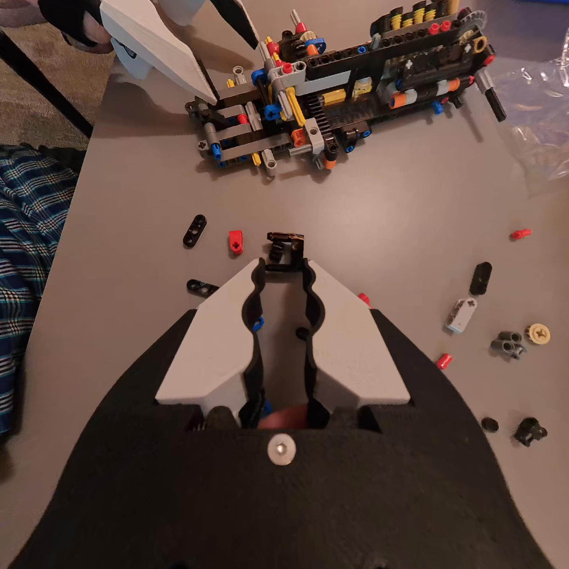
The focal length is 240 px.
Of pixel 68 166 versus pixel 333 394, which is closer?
pixel 333 394

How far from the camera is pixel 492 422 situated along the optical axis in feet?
0.470

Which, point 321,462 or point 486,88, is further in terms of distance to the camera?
point 486,88

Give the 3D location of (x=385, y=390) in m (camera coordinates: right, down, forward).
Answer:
(0.028, 0.029, 0.065)

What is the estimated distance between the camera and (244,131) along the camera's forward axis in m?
0.166

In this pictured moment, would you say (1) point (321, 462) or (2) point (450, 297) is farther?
(2) point (450, 297)

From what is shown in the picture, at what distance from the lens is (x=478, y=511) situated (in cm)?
4.4

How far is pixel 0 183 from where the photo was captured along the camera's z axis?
0.216 meters

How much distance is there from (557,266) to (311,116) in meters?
0.197

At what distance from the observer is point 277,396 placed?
148mm

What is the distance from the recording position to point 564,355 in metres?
0.153

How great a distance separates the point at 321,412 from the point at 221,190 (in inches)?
6.40

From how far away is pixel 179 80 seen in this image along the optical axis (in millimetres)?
149

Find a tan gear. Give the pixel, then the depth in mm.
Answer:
[537, 333], 154 mm

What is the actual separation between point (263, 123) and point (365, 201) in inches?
3.62

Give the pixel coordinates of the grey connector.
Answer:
(460, 314)

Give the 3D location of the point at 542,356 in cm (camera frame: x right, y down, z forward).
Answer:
(16.5, 4.6, 15.3)

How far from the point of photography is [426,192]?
17.1 centimetres

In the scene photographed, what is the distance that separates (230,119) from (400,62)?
4.54 inches
